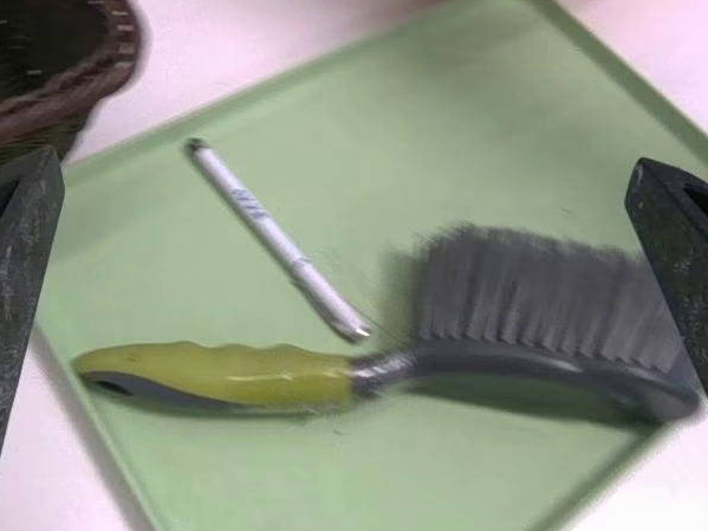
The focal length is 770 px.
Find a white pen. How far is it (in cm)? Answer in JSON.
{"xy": [339, 312], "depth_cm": 36.1}
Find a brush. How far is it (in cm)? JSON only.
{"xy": [545, 312], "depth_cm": 33.7}
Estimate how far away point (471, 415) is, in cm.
34.8
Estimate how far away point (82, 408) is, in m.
0.331
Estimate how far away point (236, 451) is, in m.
0.327
